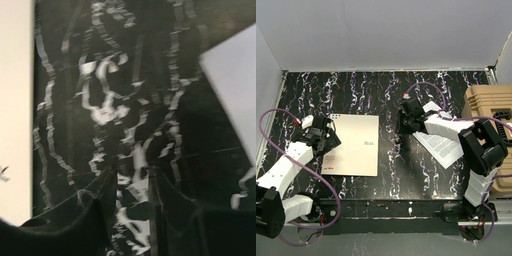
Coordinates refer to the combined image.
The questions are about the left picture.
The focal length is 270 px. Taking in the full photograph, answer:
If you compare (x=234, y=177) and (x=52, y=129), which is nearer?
(x=234, y=177)

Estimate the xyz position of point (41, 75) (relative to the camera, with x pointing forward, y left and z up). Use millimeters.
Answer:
(182, 55, 34)

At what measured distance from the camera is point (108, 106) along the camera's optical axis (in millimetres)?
168

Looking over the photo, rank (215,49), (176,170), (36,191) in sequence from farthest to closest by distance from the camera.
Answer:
(36,191) > (176,170) > (215,49)

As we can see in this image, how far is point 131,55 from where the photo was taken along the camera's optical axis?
0.15 m

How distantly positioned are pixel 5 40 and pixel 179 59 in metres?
0.12

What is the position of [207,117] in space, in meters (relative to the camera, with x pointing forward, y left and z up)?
(0.146, -0.043, 0.005)

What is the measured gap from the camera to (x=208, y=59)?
0.14 m

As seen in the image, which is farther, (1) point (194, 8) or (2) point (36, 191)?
(2) point (36, 191)

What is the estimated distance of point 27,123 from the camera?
0.637 ft

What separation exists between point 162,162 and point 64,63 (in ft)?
0.28

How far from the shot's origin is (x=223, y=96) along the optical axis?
13.9 centimetres

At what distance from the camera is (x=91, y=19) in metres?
0.16

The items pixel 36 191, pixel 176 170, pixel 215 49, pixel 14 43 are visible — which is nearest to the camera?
pixel 215 49

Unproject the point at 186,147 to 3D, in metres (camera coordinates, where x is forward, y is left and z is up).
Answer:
(0.155, -0.034, -0.011)

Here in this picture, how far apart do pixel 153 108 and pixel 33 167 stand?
0.11 meters

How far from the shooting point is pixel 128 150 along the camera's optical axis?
17.0 centimetres

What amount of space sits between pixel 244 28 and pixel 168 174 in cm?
9.0

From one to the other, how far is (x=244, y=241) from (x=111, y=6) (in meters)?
0.15

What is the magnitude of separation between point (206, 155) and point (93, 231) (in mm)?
85

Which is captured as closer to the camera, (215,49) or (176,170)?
(215,49)

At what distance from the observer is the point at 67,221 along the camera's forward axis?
0.07 meters

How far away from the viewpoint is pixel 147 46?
0.15 m
